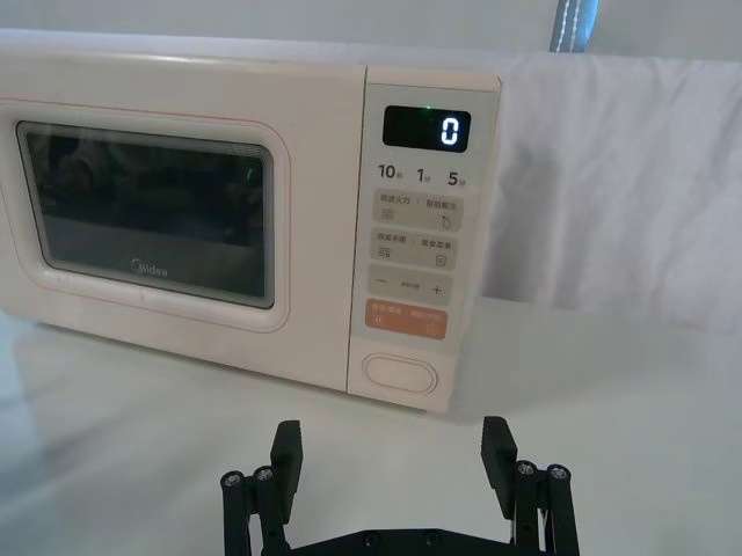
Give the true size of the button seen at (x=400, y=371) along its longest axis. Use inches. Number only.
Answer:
2.2
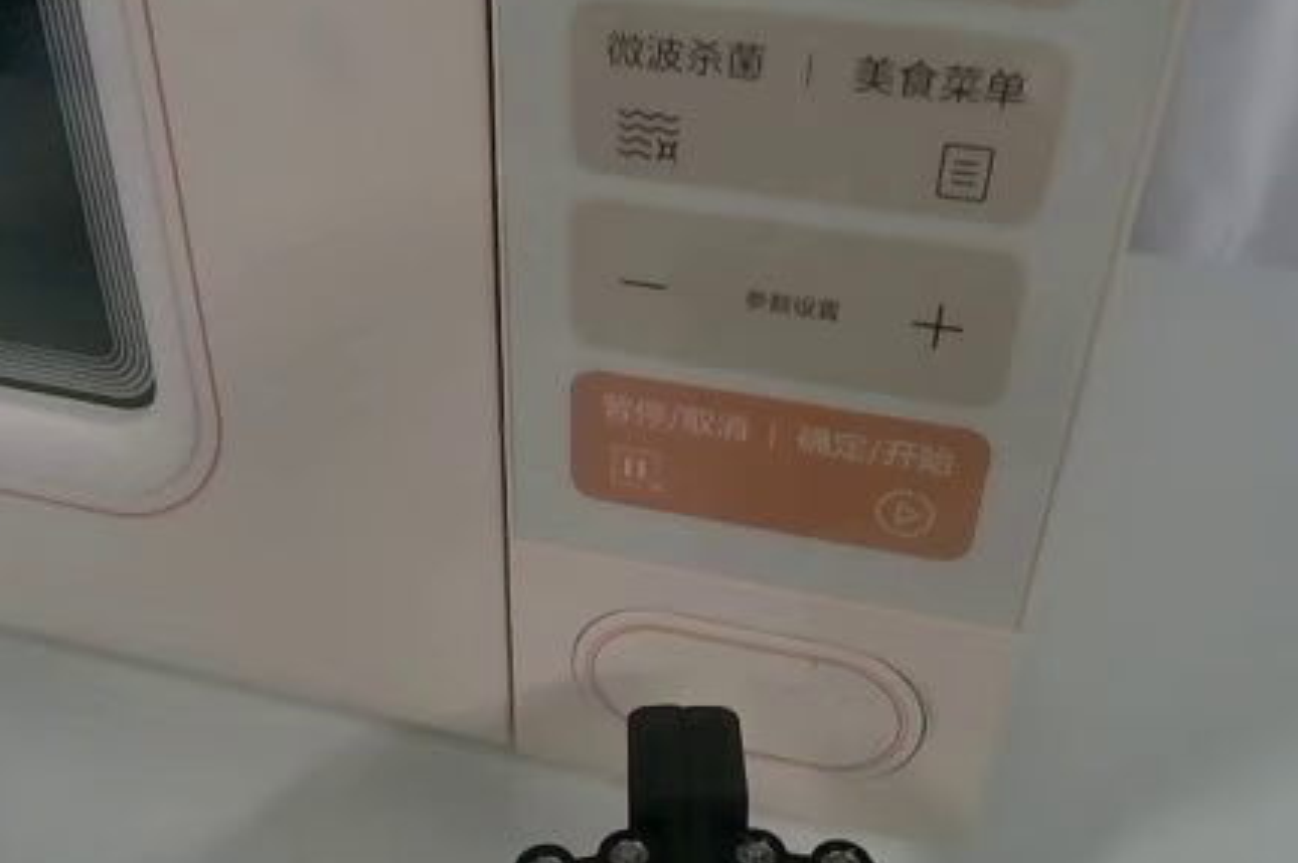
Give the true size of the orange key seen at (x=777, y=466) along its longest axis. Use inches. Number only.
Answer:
2.3
